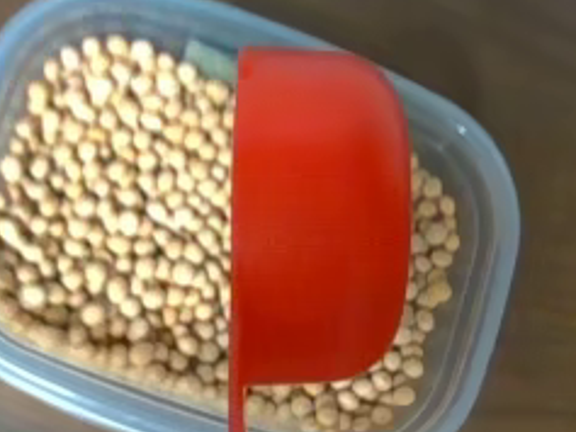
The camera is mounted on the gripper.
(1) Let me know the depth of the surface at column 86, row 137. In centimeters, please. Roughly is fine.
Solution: 23 centimeters from the camera.
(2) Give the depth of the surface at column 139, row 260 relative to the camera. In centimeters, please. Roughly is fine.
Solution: Looks like 23 centimeters.
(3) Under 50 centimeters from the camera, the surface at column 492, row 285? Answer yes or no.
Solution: yes
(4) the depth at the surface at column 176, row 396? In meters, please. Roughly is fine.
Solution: It's 0.22 meters away.
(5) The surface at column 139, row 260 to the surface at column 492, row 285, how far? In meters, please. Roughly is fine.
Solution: My estimate is 0.10 meters.
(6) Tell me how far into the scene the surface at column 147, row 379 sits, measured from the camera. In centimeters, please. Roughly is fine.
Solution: It's 22 centimeters away.
